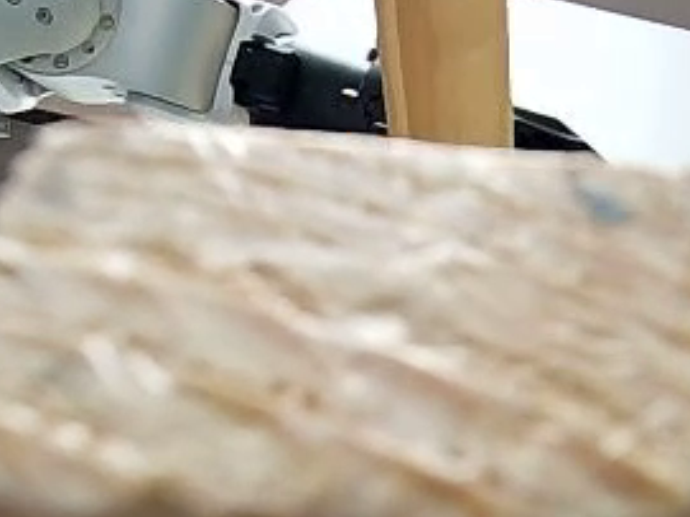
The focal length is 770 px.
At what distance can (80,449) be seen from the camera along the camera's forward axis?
45mm

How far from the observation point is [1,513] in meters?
0.04

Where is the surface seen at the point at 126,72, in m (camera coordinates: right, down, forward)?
(-0.082, -0.070, 0.340)

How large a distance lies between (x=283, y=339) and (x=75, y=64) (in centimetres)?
32.7

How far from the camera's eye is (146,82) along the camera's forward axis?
0.34 metres

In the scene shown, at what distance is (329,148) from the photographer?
0.06m

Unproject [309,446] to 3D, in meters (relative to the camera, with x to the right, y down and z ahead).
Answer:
(-0.002, 0.011, 0.044)

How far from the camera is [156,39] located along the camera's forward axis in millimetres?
332

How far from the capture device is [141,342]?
0.05 m

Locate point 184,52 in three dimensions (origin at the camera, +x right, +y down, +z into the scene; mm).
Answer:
(-58, -76, 329)

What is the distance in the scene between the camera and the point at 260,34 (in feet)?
1.06

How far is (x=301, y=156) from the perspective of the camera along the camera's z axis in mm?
58

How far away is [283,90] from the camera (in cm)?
31.5
